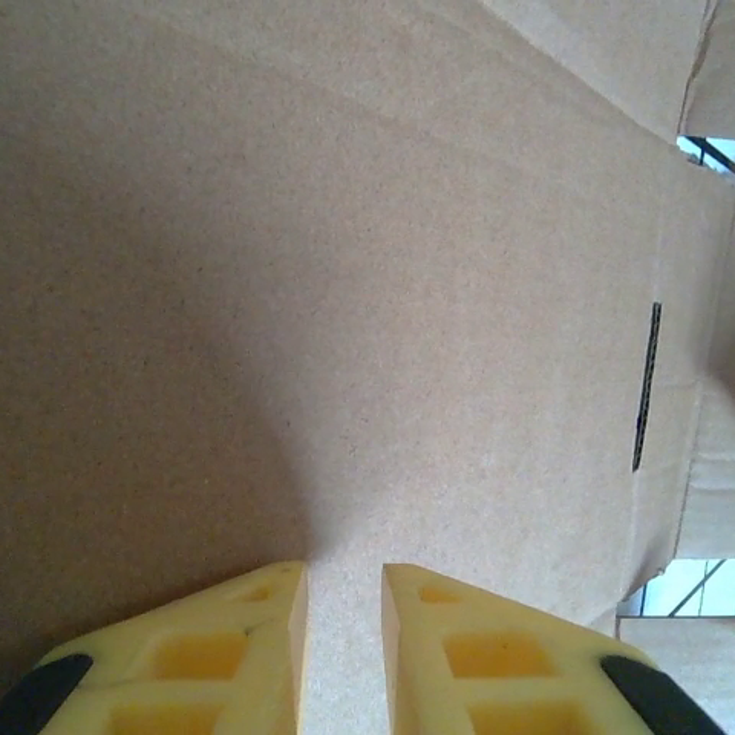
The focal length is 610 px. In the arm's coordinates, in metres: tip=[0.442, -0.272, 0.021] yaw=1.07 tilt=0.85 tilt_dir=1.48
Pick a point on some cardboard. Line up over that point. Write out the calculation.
Cardboard: pixel (233, 287)
Going straight down, the gripper lands at: (301, 571)
Gap right in the picture ≈ -0.013 m
Gap up in the picture ≈ 0.047 m
Picture right, in the arm's axes = (cos(yaw), sin(yaw)) = (cos(1.07), sin(1.07)) = (0.480, 0.877)
Picture up, in the arm's axes = (-sin(yaw), cos(yaw)) = (-0.877, 0.480)
Move = gap right × picture right + gap up × picture up = -0.013 × (0.480, 0.877) + 0.047 × (-0.877, 0.480) = (-0.047, 0.011) m
Target = tip + move = (0.442, -0.272) + (-0.047, 0.011) = (0.395, -0.261) m
Distance to move = √((-0.047)² + 0.011²) = 0.048 m
Lined up before moving (within 0.02 m)? 0.048 ≥ 0.02, so no
